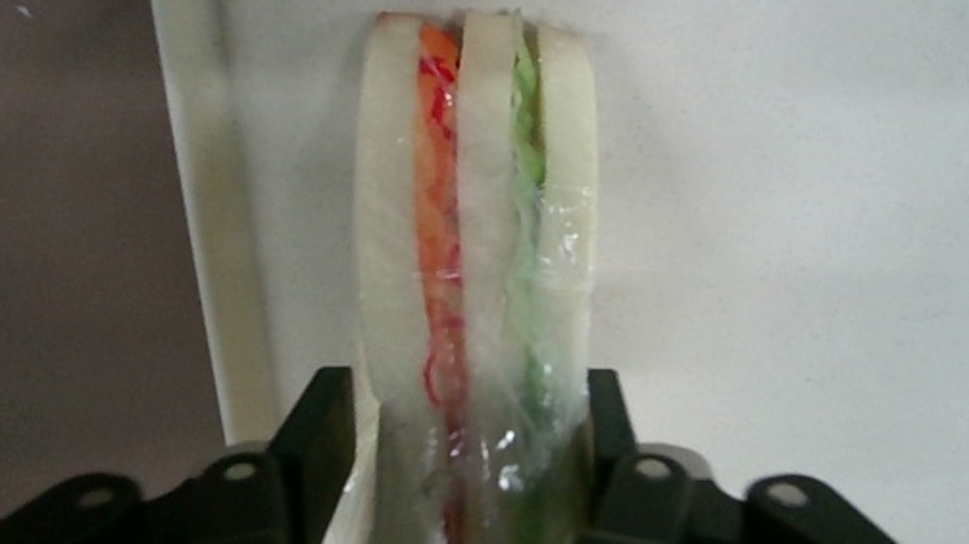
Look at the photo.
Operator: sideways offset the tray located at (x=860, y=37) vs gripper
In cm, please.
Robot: right: 9.4
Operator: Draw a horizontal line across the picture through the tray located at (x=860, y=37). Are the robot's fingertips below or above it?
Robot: below
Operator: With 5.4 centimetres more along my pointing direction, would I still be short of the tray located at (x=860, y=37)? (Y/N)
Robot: N
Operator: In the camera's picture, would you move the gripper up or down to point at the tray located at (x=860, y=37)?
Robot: up
